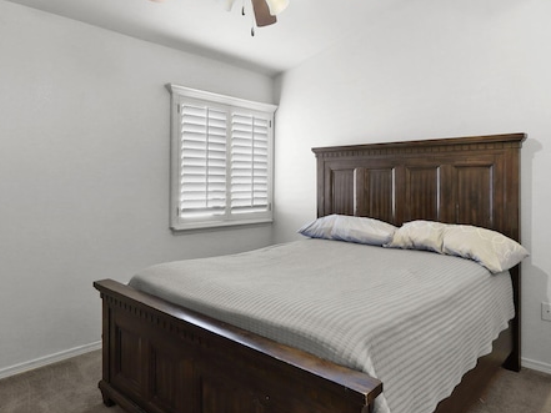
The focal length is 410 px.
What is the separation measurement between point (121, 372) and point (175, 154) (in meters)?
1.90

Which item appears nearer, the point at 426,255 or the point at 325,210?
the point at 426,255

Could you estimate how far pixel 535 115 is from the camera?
9.28ft

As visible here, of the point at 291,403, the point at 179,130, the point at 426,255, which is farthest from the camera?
the point at 179,130

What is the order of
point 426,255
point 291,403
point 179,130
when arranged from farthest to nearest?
point 179,130 → point 426,255 → point 291,403

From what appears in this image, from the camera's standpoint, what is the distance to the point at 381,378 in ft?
4.25

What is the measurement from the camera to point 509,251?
2.59 meters

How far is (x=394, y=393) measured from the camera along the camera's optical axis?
1.32m

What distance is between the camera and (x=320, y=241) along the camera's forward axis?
10.9 ft

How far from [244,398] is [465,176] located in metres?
2.39

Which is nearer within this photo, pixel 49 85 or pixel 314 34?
pixel 49 85

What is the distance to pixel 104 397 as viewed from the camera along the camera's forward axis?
7.29 ft

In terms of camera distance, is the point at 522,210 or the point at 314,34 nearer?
the point at 522,210

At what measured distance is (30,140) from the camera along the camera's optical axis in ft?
8.79

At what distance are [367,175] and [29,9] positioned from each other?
281cm

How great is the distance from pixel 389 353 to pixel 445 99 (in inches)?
98.1

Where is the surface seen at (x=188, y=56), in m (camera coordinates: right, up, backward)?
(-0.77, 1.32, -3.60)

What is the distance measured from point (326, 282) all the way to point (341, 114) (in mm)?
2338

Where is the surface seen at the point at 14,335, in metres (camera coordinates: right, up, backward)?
(-1.73, -0.85, -2.62)

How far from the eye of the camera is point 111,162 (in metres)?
3.11

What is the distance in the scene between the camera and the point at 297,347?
140 centimetres

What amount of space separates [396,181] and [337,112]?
3.06 ft

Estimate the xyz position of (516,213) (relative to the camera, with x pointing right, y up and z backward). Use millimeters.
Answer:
(1655, -53, -2864)
